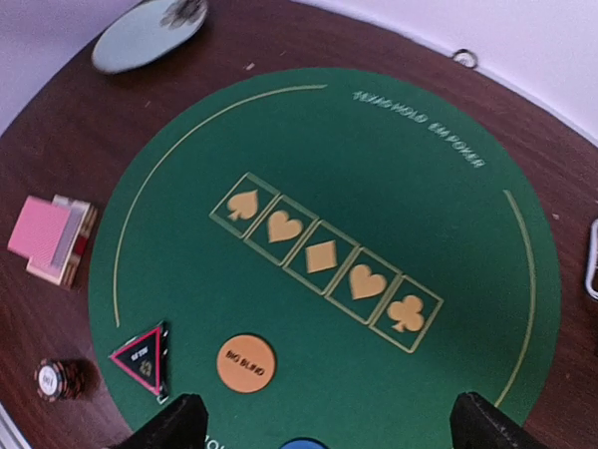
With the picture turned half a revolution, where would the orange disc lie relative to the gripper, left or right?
right

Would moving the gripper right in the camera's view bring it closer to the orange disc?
no

